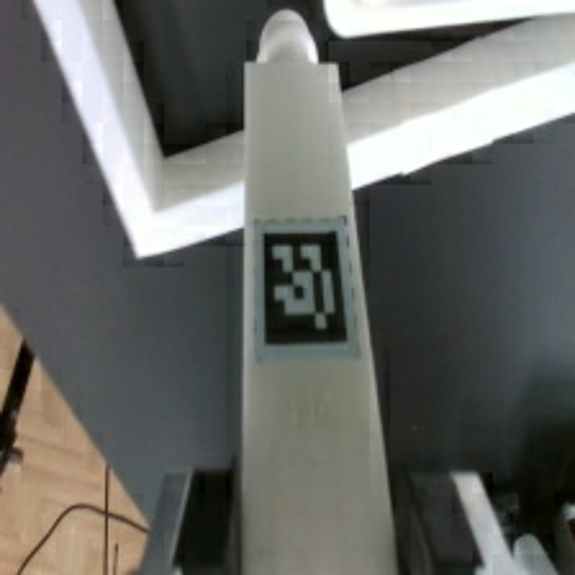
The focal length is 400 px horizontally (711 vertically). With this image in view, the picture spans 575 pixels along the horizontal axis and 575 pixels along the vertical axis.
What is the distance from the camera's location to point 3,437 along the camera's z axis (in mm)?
599

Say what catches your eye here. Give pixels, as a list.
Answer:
- held leg [309, 283]

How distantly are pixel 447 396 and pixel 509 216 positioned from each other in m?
0.137

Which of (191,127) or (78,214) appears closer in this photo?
(191,127)

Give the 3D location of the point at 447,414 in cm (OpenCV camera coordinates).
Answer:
(16.2, 7.7, 42.0)

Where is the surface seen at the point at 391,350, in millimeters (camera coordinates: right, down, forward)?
(91, 35, 370)

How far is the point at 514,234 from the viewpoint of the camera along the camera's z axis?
1.025 feet

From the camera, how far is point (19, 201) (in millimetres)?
284

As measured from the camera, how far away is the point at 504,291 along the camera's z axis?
34.1 cm

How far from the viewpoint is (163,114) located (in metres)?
0.258

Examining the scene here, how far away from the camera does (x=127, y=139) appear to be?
0.755ft

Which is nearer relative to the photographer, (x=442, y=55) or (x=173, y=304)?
(x=442, y=55)

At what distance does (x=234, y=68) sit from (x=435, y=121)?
0.390 feet

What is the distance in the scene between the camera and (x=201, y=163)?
0.262 metres

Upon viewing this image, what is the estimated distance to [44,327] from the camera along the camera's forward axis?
1.123 ft

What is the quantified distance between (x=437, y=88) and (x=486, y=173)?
0.250ft

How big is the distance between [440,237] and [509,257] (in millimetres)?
61

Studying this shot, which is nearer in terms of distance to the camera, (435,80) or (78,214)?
(435,80)
